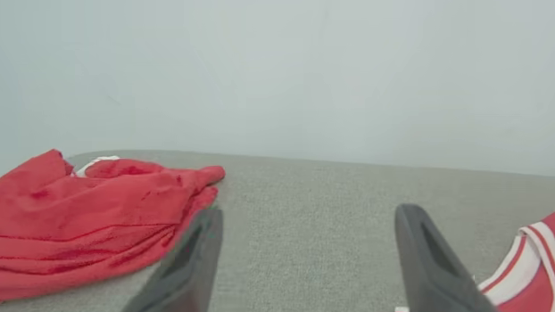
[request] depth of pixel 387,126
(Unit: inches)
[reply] I'd estimate 24.8 inches.
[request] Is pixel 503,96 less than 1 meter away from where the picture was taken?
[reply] Yes
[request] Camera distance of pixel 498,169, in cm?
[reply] It's roughly 63.4 centimeters from the lens.
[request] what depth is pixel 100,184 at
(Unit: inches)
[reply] Approximately 12.6 inches.
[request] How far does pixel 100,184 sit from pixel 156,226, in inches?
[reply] approx 2.0 inches
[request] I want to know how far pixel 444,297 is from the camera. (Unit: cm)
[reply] About 7.7 centimeters from the camera.
